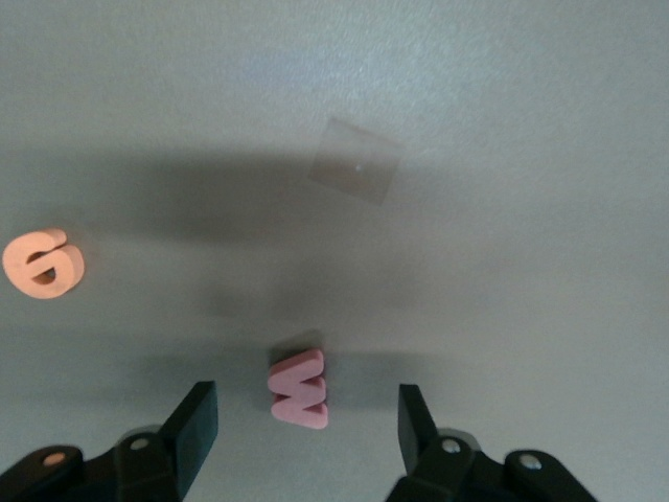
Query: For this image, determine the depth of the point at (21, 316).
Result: approx. 16 centimetres
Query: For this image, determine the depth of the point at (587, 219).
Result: approx. 16 centimetres
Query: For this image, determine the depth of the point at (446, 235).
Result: approx. 16 centimetres
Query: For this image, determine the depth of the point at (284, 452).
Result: approx. 19 centimetres
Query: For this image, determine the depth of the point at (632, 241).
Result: approx. 16 centimetres
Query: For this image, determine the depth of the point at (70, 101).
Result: approx. 14 centimetres
